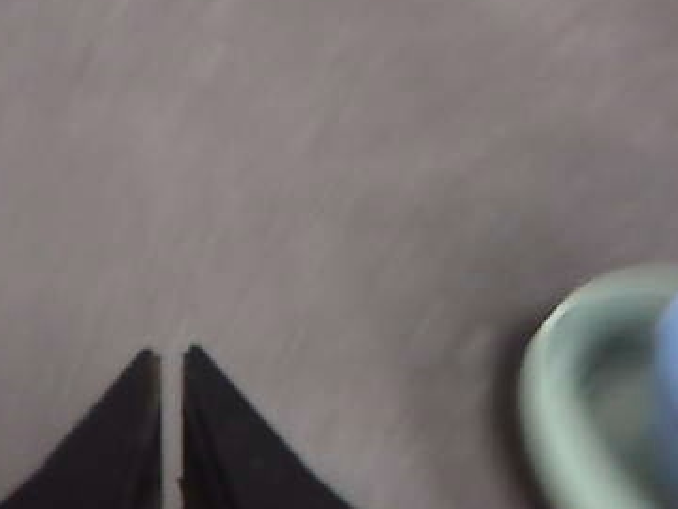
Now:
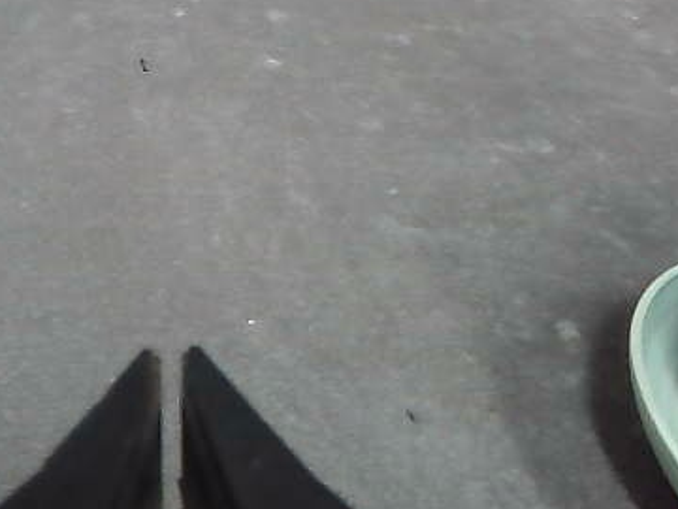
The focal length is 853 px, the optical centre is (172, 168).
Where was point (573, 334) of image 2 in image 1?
[479, 348]
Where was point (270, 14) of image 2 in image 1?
[212, 3]
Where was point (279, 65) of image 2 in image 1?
[220, 59]
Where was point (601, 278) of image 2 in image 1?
[510, 288]
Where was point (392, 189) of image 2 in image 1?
[323, 194]
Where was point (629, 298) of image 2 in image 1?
[535, 317]
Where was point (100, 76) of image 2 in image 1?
[44, 65]
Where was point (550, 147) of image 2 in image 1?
[473, 157]
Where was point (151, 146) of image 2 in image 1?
[93, 142]
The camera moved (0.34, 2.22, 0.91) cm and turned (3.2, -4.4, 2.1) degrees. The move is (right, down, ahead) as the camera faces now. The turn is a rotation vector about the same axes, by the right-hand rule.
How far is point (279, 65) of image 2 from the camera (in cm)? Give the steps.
In image 1: (220, 59)
Lens distortion: small
With the camera's turn undone = (220, 59) rotated by (-3.2, 4.4, -2.1) degrees = (282, 104)
Parallax in y = 104 - 65 = 39 px
Pixels from centre = 104 - 168 = -64 px
Depth = (focal length * move down - pixels from centre * move ahead) / parallax = (853 * 2.22 - (-64) * 0.91) / 39 = (1893.66 - (-58.24)) / 39 = 1951.9 / 39 = 50.0 cm
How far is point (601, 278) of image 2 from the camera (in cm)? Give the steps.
In image 1: (510, 288)
Lens distortion: small
With the camera's turn undone = (510, 288) rotated by (-3.2, 4.4, -2.1) degrees = (597, 328)
Parallax in y = 328 - 278 = 50 px
Pixels from centre = 328 - 168 = 160 px
Depth = (focal length * move down - pixels from centre * move ahead) / parallax = (853 * 2.22 - 160 * 0.91) / 50 = (1893.66 - 145.6) / 50 = 1748.06 / 50 = 35.0 cm
